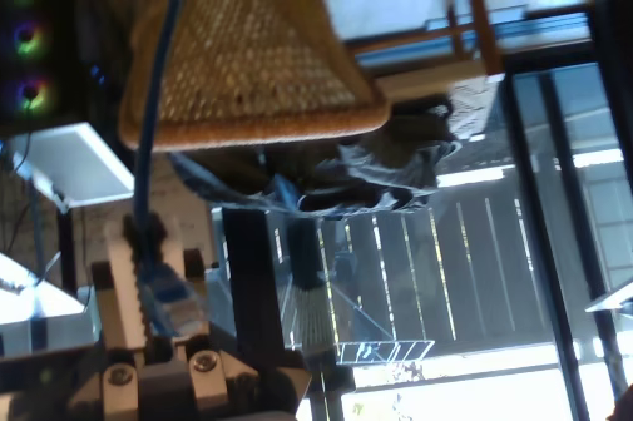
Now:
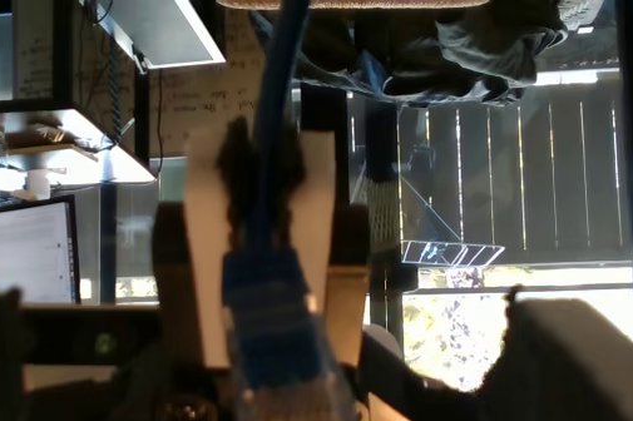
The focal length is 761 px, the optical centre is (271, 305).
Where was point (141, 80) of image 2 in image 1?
[63, 219]
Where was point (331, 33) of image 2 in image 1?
[243, 161]
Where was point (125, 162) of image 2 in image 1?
[53, 295]
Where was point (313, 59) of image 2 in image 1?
[230, 185]
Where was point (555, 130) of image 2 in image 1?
[466, 225]
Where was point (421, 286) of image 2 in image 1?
[361, 385]
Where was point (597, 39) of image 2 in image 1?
[492, 140]
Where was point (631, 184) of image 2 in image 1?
[541, 270]
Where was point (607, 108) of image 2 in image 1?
[510, 200]
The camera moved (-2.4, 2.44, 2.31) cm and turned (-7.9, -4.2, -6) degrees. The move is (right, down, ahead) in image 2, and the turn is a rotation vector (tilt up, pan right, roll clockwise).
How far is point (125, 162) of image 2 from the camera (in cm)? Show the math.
Match in image 1: (53, 295)
Lens distortion: small
Corrected for the turn = (53, 295) rotated by (7.9, 4.2, 6) degrees = (117, 171)
Shift in y = 171 − 162 = 9 px, too small to triangulate
Estimated depth ≈ 219.4 cm
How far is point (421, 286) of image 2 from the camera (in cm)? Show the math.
Match in image 1: (361, 385)
Lens distortion: small
Corrected for the turn = (361, 385) rotated by (7.9, 4.2, 6) degrees = (414, 292)
Shift in x = 414 − 421 = -7 px, too small to triangulate
Estimated depth ≈ 297.8 cm
